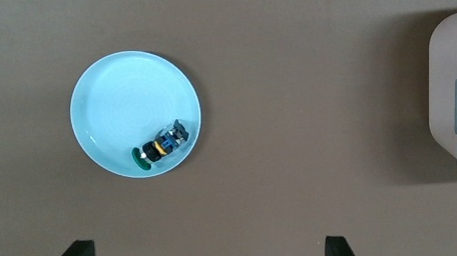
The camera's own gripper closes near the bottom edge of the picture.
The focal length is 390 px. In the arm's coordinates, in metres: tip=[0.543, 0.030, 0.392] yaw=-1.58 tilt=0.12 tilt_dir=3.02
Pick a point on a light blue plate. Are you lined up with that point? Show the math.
Light blue plate: pixel (130, 94)
Where the gripper would land: (234, 84)
Gap right in the picture: about -0.149 m
Gap up in the picture: about -0.011 m
Picture right, in the arm's axes = (cos(yaw), sin(yaw)) = (cos(-1.58), sin(-1.58)) = (-0.009, -1.000)
Picture up, in the arm's axes = (-sin(yaw), cos(yaw)) = (1.000, -0.009)
Move = gap right * picture right + gap up * picture up = -0.149 * (-0.009, -1.000) + (-0.011) * (1.000, -0.009) = (-0.010, 0.149) m
Goal = tip + move = (0.543, 0.030) + (-0.010, 0.149) = (0.533, 0.179) m
Length of the move = sqrt((-0.010)^2 + 0.149^2) = 0.149 m
Lined up (within 0.02 m)? 0.149 >= 0.02, so no
